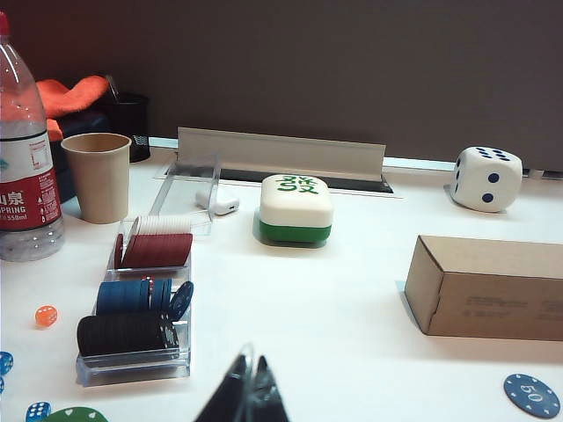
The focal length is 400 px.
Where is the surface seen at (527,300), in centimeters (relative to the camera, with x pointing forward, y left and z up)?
(34.7, -20.6, -7.6)

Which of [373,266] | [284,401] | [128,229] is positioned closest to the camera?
[284,401]

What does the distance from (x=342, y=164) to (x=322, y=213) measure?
289 millimetres

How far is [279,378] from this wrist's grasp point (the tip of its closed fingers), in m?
0.225

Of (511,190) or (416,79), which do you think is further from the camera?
(416,79)

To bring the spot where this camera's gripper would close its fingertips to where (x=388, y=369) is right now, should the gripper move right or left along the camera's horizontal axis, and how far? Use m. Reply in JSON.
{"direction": "right", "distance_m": 0.088}

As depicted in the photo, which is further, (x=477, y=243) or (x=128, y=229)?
(x=128, y=229)

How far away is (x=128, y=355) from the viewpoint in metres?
0.278

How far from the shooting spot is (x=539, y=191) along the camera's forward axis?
2.388 ft

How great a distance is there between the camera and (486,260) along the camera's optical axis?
1.162ft

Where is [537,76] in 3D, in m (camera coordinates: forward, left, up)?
(0.698, -0.432, 0.237)

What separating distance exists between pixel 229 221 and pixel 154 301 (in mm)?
219

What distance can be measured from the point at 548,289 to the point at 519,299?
25 millimetres

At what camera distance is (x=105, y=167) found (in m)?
0.457

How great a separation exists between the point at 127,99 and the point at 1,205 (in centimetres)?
35.1

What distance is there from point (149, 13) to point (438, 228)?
22.07 inches

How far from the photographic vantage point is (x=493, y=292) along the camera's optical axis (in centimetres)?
34.3

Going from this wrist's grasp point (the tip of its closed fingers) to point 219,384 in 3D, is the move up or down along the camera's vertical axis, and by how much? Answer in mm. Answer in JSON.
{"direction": "down", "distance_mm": 88}

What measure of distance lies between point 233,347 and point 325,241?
20.7 centimetres

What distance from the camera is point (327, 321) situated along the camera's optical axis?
14.31 inches

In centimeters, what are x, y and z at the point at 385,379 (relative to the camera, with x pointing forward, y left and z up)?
(30.9, -7.5, -12.9)

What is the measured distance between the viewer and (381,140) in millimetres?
756

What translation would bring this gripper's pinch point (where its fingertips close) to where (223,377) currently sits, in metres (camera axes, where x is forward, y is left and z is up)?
(0.203, 0.039, -0.086)

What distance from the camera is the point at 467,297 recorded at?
345 mm

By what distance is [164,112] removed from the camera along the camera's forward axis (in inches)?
28.71

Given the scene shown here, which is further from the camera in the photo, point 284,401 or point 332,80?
point 332,80

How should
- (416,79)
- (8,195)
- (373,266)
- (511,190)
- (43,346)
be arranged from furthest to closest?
1. (416,79)
2. (511,190)
3. (373,266)
4. (8,195)
5. (43,346)
